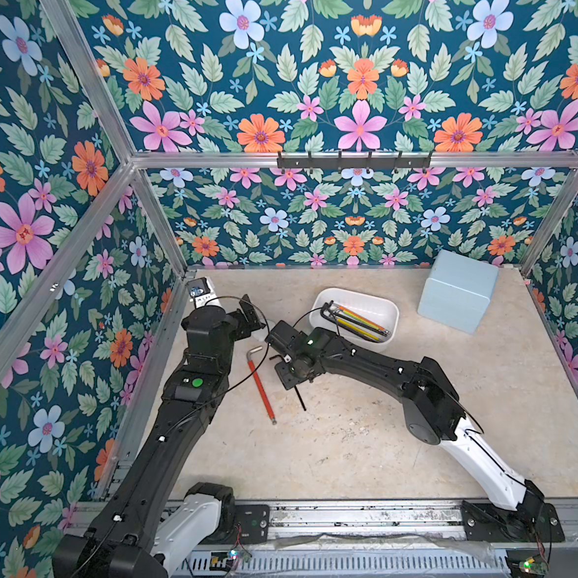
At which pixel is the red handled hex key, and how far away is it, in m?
(250, 363), 0.994 m
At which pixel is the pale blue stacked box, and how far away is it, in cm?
(459, 291), 94.9 cm
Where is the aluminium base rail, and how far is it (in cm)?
(473, 529), 74.1 cm
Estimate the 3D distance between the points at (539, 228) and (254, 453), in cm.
106.5
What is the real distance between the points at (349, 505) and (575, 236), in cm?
93.6
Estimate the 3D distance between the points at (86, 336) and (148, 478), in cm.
52.9
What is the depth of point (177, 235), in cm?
116.1
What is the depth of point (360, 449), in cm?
85.4
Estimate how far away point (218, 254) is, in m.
1.222
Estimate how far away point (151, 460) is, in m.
0.457
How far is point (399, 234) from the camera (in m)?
1.168
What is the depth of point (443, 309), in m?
0.965
